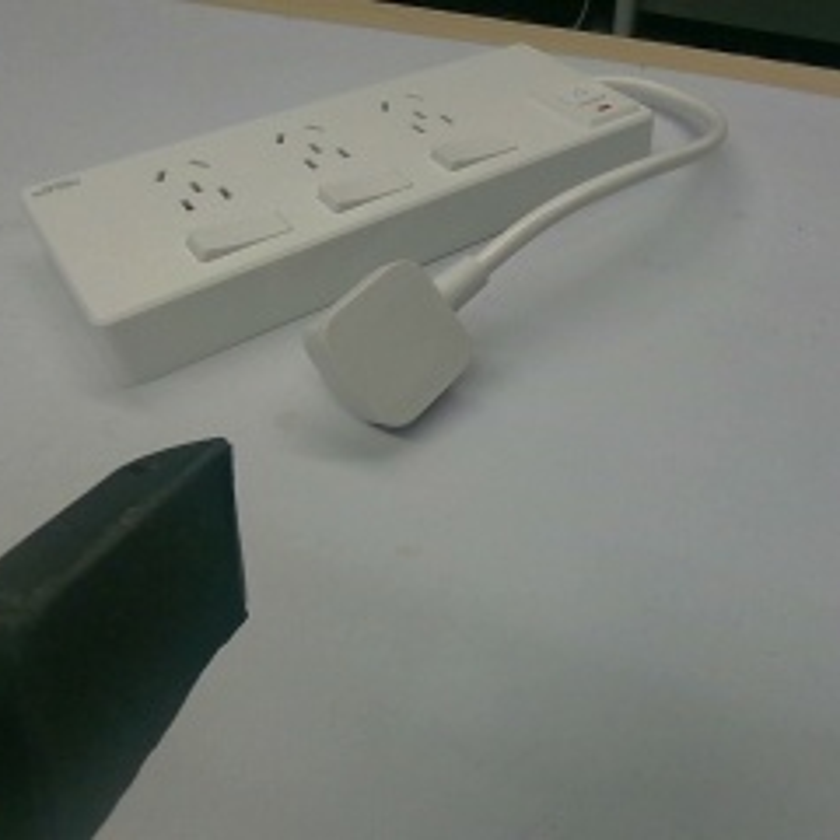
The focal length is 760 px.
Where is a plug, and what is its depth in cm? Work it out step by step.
Pixel: (390, 341)
Edges: (345, 299), (439, 394)
Span in the image = sqrt((439 - 345)^2 + (394 - 299)^2) = 134 px
Real span: about 3.6 cm
Distance from the camera = focal length * real span / span in the image = 760 * 3.6 / 134 = 20.4 cm
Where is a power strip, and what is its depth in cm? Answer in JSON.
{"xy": [215, 236], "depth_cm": 22.9}
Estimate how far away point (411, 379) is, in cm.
20.3
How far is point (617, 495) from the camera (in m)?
0.199
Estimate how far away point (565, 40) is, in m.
0.467
